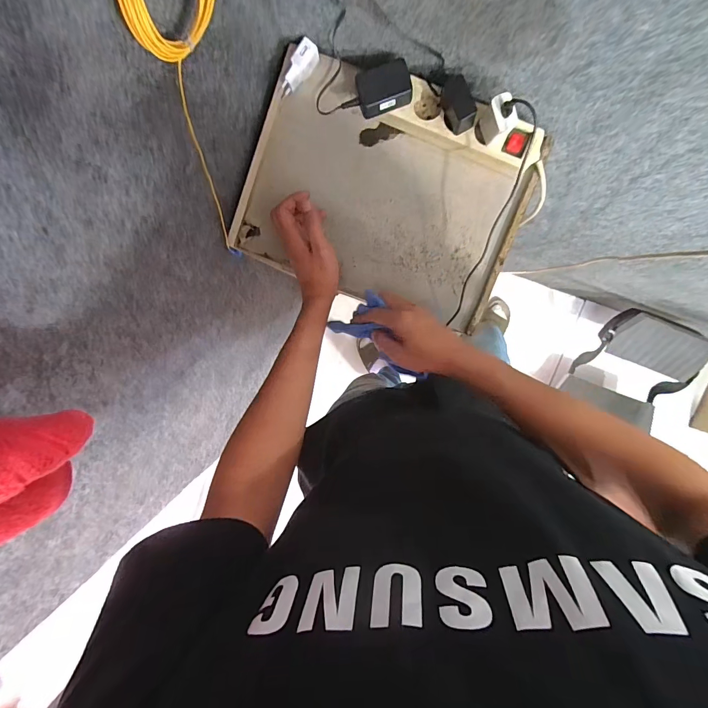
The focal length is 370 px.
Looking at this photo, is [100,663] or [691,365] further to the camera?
[691,365]

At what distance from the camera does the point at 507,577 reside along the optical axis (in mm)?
216

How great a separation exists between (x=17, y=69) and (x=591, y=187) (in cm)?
73.2

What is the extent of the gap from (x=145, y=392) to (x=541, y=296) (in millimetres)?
1462

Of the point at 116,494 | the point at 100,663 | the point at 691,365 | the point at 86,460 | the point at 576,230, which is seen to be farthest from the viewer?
the point at 691,365

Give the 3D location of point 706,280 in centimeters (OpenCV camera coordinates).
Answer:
(77.9, -16.1, 81.2)

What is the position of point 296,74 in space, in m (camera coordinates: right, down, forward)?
(-0.080, -0.386, 0.507)

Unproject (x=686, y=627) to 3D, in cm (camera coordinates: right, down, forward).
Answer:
(15.8, 13.0, 17.5)

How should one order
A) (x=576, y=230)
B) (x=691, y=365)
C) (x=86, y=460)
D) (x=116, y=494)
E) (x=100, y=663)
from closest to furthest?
(x=100, y=663)
(x=86, y=460)
(x=116, y=494)
(x=576, y=230)
(x=691, y=365)

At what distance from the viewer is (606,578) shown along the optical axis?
0.662 feet

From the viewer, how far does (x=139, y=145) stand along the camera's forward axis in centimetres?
34.7

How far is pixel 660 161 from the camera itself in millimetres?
499

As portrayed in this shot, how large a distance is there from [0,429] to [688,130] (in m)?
0.713

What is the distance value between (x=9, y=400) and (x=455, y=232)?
546mm

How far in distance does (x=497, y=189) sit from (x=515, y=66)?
0.479ft

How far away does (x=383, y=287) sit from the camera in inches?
22.25

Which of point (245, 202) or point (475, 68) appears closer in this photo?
point (475, 68)

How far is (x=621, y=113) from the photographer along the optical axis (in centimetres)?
43.8

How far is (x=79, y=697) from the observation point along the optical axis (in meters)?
0.241

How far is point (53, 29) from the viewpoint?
0.795ft

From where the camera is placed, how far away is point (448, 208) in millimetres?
542

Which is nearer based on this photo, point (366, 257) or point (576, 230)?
point (366, 257)

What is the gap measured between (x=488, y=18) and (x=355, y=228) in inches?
10.68
